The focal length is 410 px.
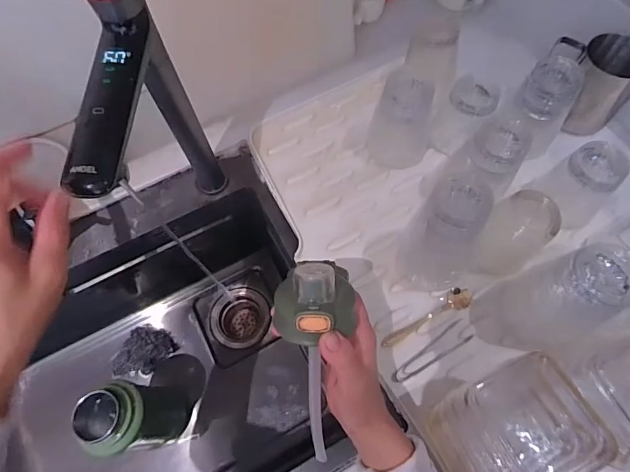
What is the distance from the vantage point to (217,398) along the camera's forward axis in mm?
843

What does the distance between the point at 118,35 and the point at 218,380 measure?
27.47 inches

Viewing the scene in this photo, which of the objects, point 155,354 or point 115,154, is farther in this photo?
point 155,354

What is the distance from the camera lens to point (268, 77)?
0.62 meters

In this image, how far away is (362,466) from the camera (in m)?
0.37

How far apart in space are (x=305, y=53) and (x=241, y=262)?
0.39 meters

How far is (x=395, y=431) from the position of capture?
1.168ft

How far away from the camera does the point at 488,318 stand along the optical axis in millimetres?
511

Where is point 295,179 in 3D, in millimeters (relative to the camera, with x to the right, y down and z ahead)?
(-28, -80, 579)

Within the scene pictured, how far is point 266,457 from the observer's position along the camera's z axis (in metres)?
0.79

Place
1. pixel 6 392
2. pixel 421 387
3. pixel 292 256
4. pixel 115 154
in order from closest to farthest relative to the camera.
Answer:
pixel 6 392
pixel 115 154
pixel 421 387
pixel 292 256

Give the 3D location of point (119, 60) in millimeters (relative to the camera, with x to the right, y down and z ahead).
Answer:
(-163, -147, 337)

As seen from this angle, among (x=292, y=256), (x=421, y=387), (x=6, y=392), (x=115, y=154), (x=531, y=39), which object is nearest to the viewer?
(x=6, y=392)

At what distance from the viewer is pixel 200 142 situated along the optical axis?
0.51 metres

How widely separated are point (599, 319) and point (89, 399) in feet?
1.88

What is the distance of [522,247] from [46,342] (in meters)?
0.80

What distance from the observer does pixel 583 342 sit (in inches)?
16.27

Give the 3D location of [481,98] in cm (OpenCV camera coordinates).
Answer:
(21.9, -18.2, 53.2)

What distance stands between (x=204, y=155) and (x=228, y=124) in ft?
0.41

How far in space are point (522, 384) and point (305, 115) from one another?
1.511 feet

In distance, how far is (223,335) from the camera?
0.74 meters

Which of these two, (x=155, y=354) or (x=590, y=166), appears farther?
(x=155, y=354)

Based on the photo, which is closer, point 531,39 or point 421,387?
point 421,387
